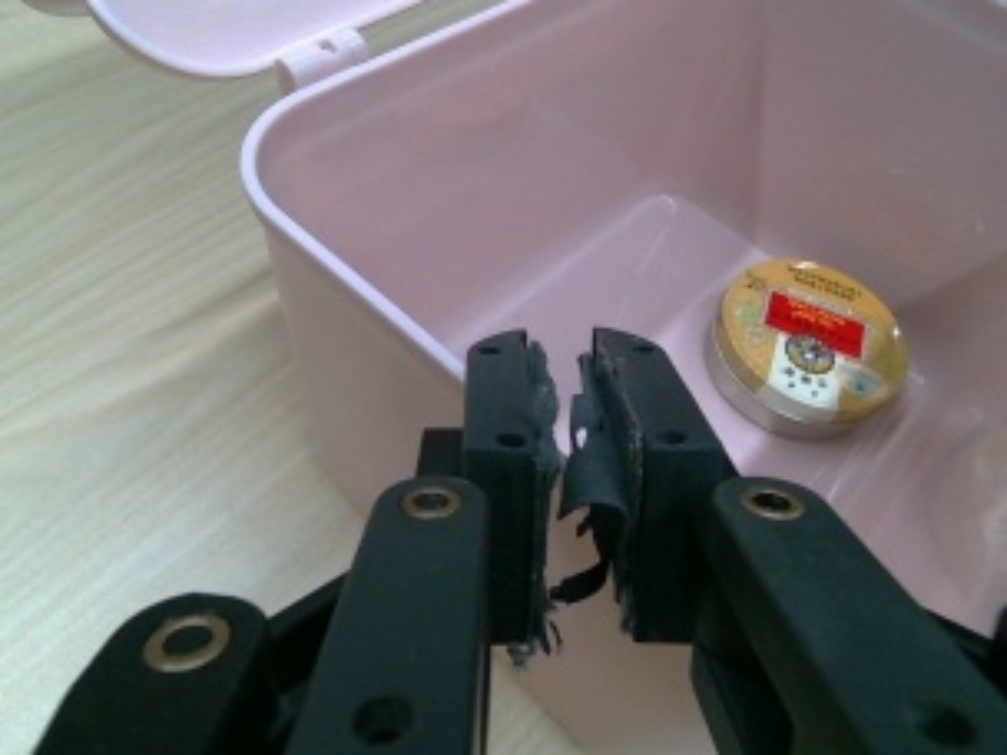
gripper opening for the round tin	0.068 m
